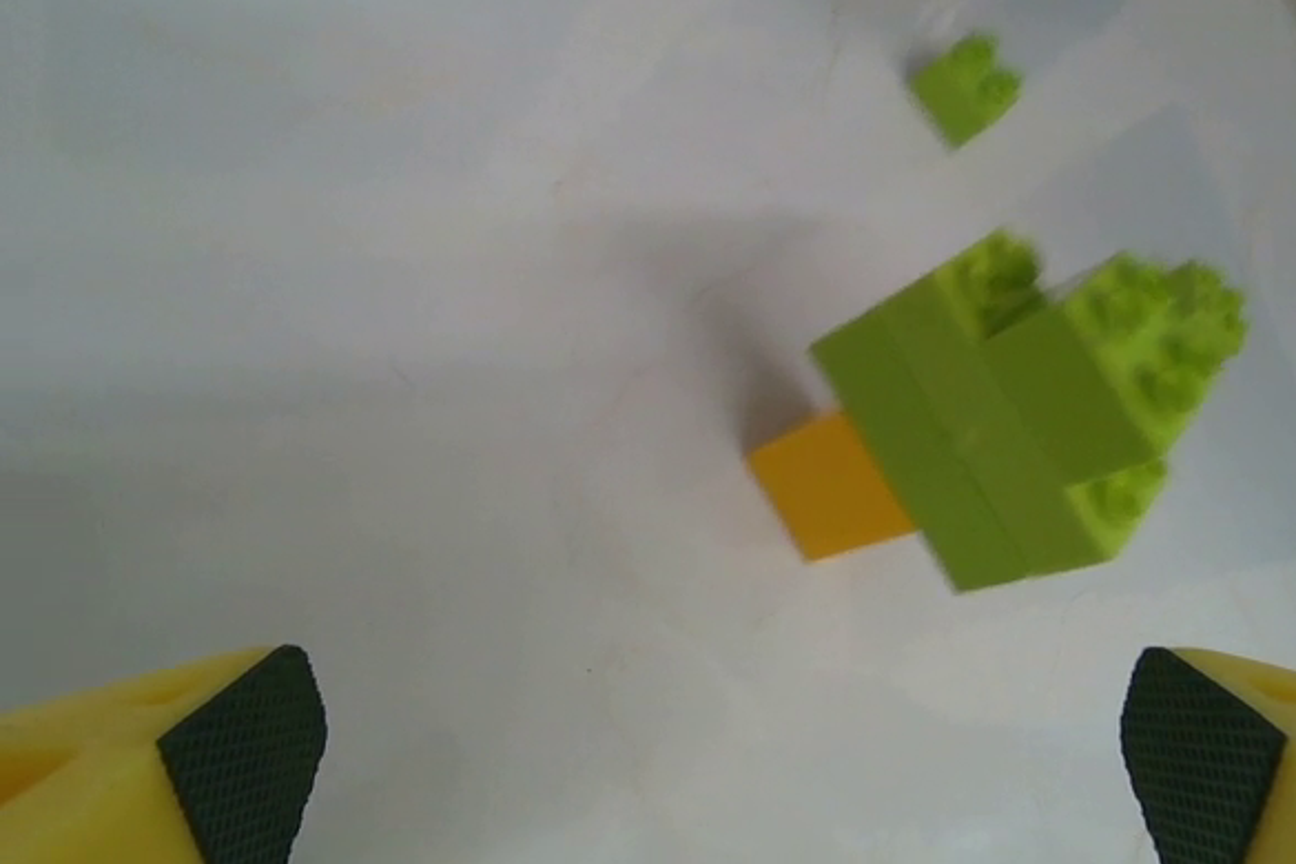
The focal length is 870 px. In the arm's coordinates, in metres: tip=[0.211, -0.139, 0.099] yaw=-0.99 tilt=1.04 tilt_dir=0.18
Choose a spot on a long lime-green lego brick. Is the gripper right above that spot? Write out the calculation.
Long lime-green lego brick: pixel (1029, 495)
Spot straight below the gripper: (459, 738)
Gap right in the picture ≈ 0.082 m
Gap up in the picture ≈ 0.041 m
Picture right, in the arm's axes = (cos(yaw), sin(yaw)) = (cos(-0.99), sin(-0.99)) = (0.549, -0.836)
Picture up, in the arm's axes = (-sin(yaw), cos(yaw)) = (0.836, 0.549)
Move = gap right × picture right + gap up × picture up = 0.082 × (0.549, -0.836) + 0.041 × (0.836, 0.549) = (0.079, -0.046) m
Goal = tip + move = (0.211, -0.139) + (0.079, -0.046) = (0.290, -0.185) m
Length of the move = √(0.079² + (-0.046)²) = 0.091 m
Lined up (within 0.02 m)? 0.091 ≥ 0.02, so no
